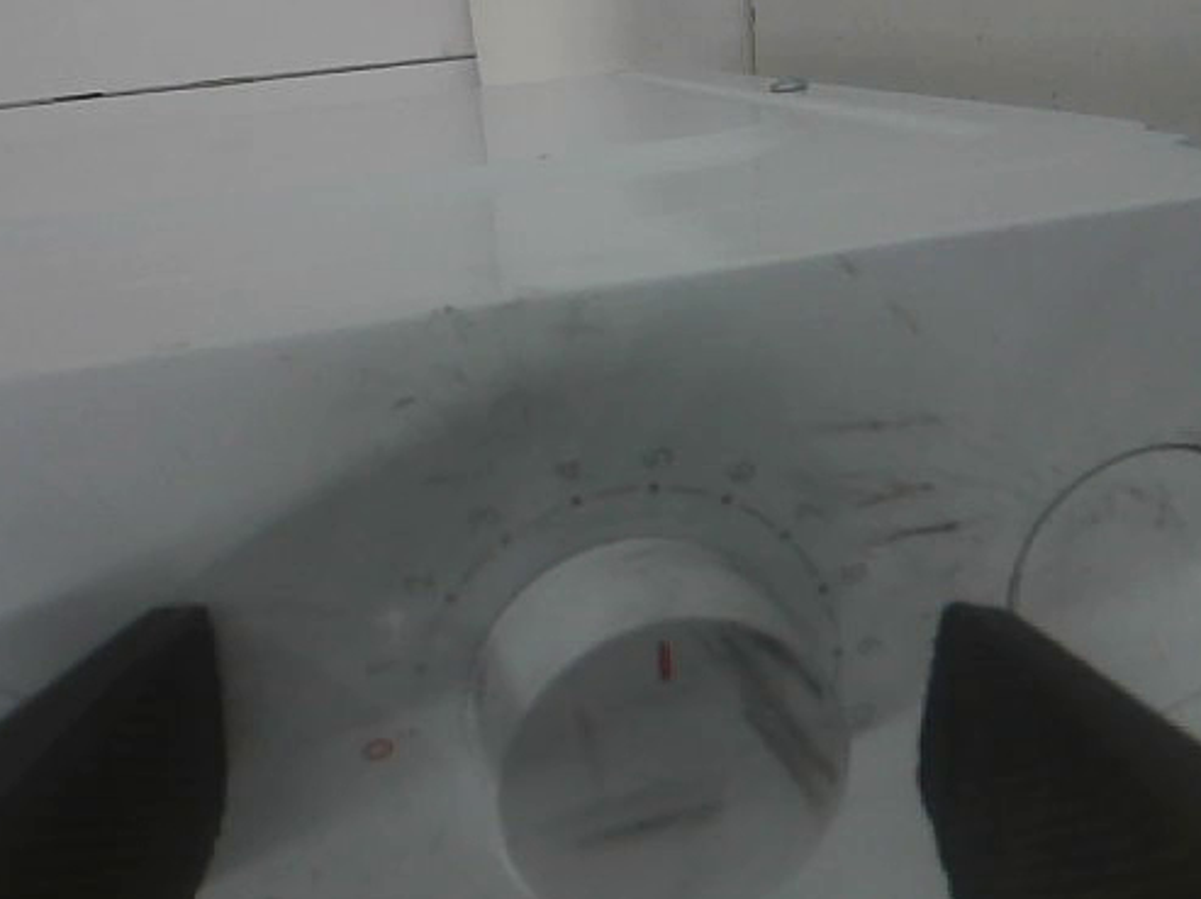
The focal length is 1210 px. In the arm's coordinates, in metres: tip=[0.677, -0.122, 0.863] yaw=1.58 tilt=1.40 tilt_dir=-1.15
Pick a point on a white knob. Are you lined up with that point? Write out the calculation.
White knob: pixel (663, 729)
Where the gripper would land if it went straight down: (566, 696)
Gap right in the picture ≈ 0.005 m
Gap up in the picture ≈ -0.001 m
Picture right, in the arm's axes = (cos(yaw), sin(yaw)) = (cos(1.58), sin(1.58)) = (-0.009, 1.000)
Picture up, in the arm's axes = (-sin(yaw), cos(yaw)) = (-1.000, -0.009)
Move = gap right · picture right + gap up · picture up = 0.005 · (-0.009, 1.000) + (-0.001) · (-1.000, -0.009) = (0.001, 0.005) m
Goal = tip + move = (0.677, -0.122) + (0.001, 0.005) = (0.678, -0.117) m
Distance to move = √(0.001² + 0.005²) = 0.005 m
Lined up (within 0.02 m)? 0.005 < 0.02, so yes
